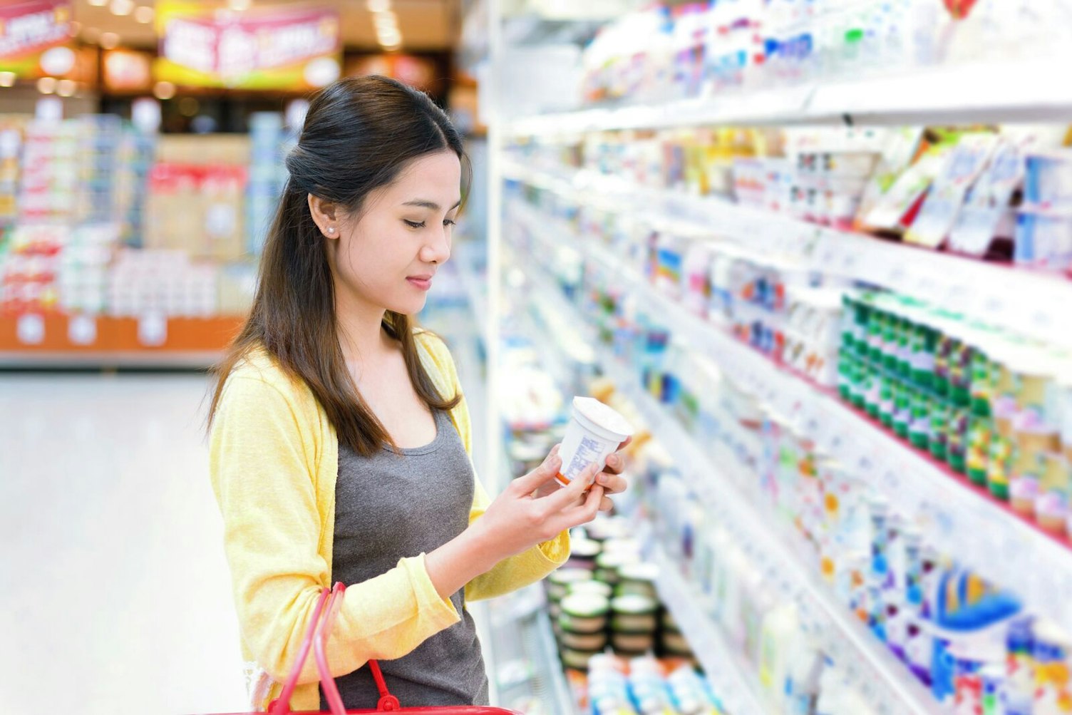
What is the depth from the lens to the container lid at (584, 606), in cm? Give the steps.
Opposite edges: (560, 604), (608, 605)
Actual size across the view ≈ 13.3 cm
Size in the image = sqrt((608 - 560)^2 + (605 - 604)^2) = 48 px
Focal length ≈ 1120 px
Depth = focal length * actual size / size in the image = 1120 * 13.3 / 48 = 310.3 cm
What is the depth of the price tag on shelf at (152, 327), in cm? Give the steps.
Opposite edges: (152, 312), (152, 346)
Actual size across the view ≈ 25.7 cm
Size in the image = 346 - 312 = 34 px
Depth = focal length * actual size / size in the image = 1120 * 25.7 / 34 = 846.6 cm
